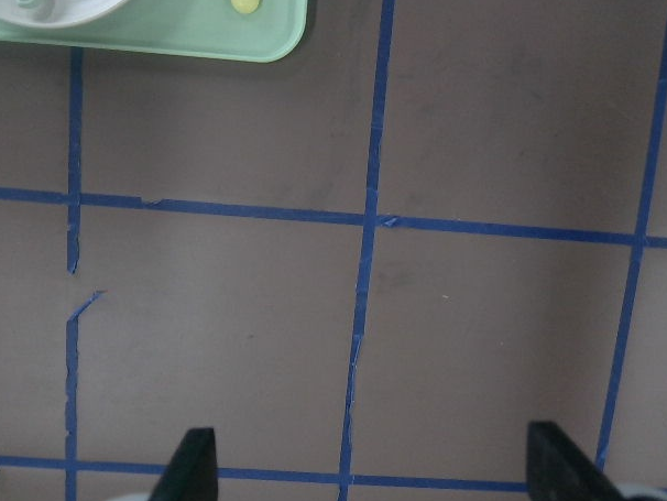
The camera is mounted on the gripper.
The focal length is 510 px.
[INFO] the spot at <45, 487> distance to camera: 45.6 cm.
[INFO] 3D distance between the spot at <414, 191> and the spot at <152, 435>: 31.5 cm.
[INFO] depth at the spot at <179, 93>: 40.9 cm.
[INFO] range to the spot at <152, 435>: 45.3 cm.
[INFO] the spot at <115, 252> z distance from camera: 42.6 cm.
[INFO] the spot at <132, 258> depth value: 42.8 cm.
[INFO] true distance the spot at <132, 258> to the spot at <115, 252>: 1.5 cm.
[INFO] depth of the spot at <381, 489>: 47.2 cm.
